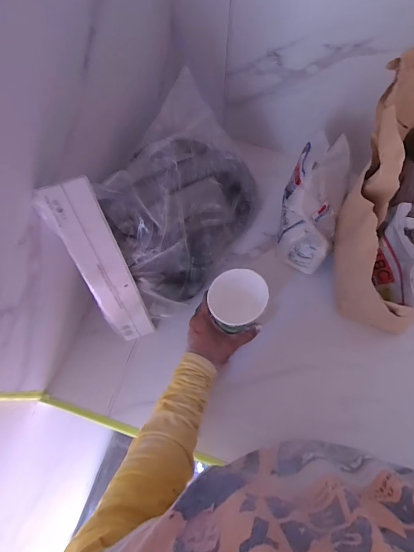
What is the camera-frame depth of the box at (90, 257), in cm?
48.8
